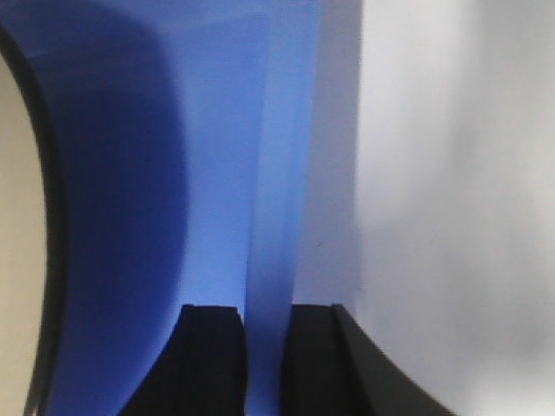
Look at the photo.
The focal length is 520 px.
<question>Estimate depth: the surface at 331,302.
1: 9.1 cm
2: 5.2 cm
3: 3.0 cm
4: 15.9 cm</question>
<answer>4</answer>
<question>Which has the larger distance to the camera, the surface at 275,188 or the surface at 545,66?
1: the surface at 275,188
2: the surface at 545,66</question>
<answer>2</answer>
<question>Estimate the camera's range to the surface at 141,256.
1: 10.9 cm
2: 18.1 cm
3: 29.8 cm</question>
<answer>2</answer>
